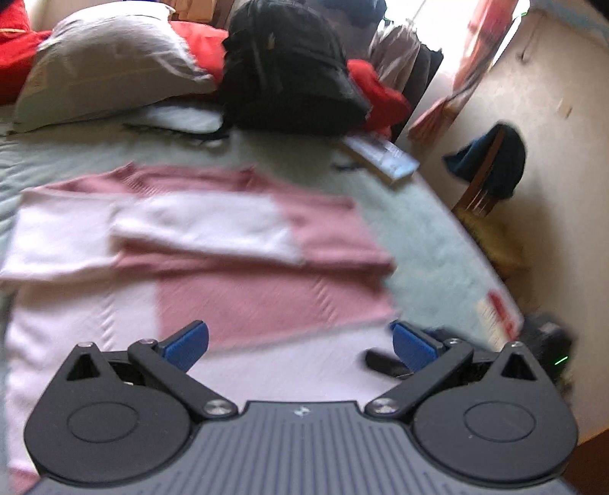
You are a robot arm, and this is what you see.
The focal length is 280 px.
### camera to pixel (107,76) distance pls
Pixel (107,76) sits about 14.3 inches away.

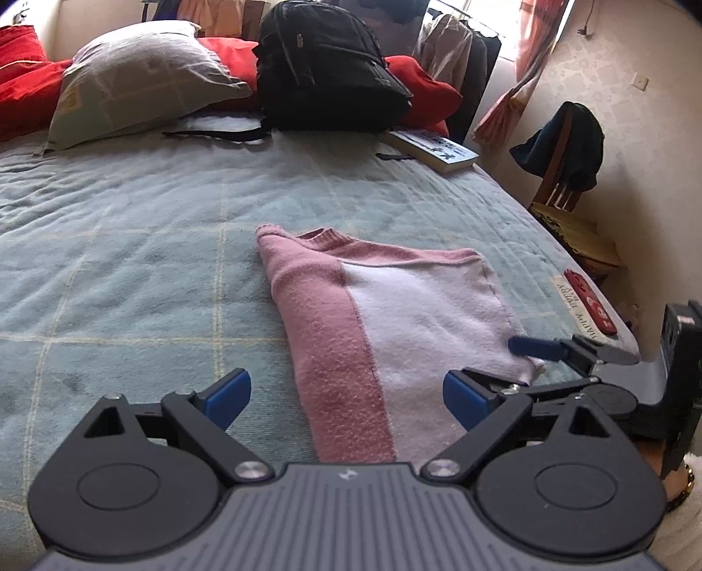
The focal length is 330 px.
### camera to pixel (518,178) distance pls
Pixel (518,178) sits about 67.4 inches away.

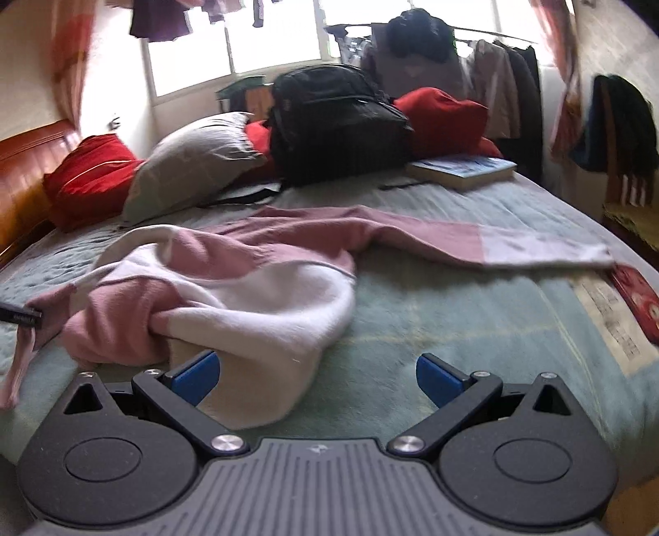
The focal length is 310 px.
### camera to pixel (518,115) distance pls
Pixel (518,115) sits about 53.2 inches away.

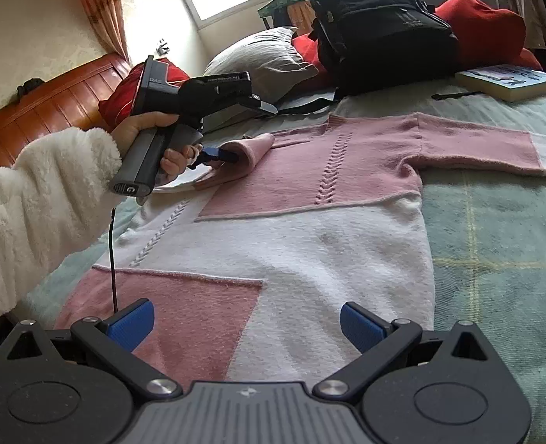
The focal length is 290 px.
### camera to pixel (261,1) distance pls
Pixel (261,1) sits about 78.9 inches away.

